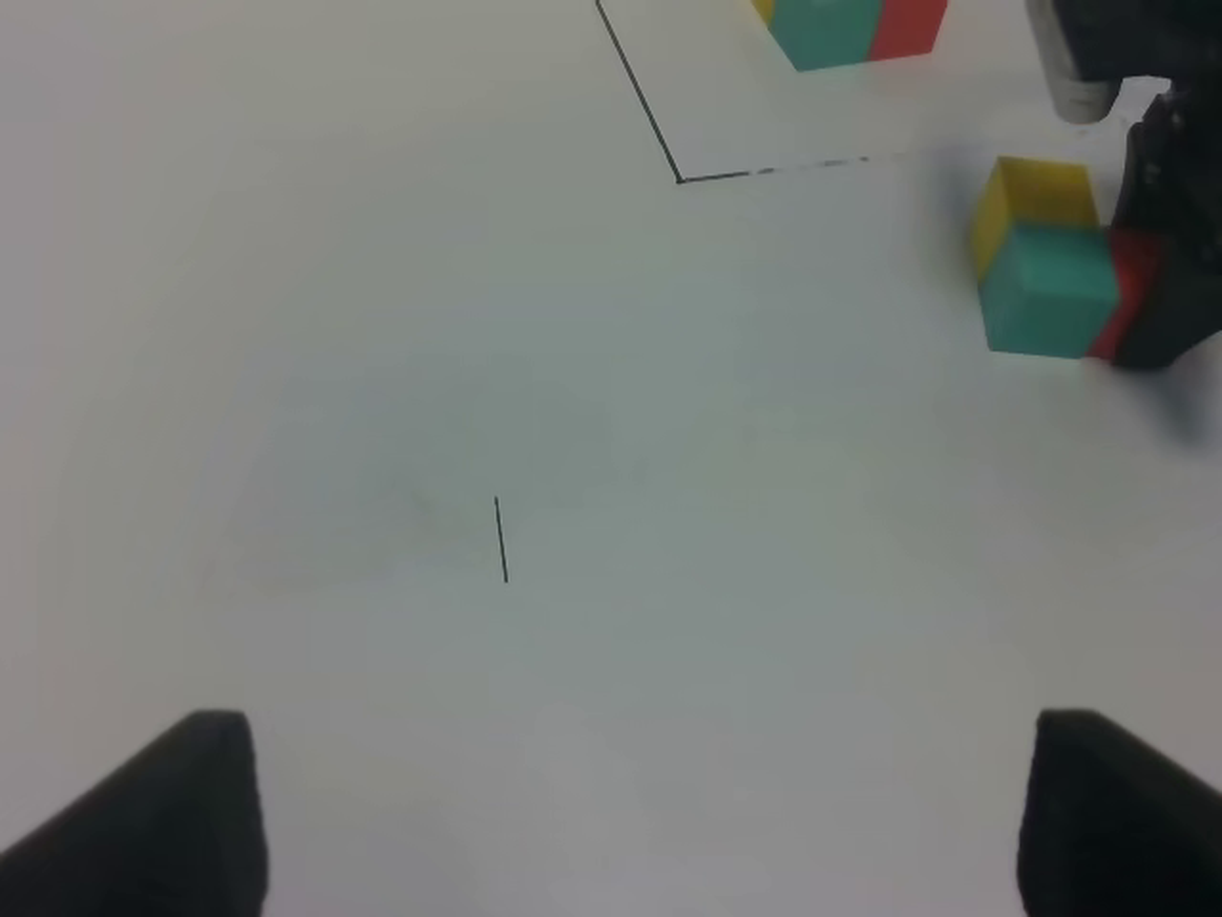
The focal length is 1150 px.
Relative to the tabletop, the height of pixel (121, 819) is ten inches.
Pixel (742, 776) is zero inches above the tabletop.
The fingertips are nine inches off the tabletop.
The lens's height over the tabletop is fourteen inches.
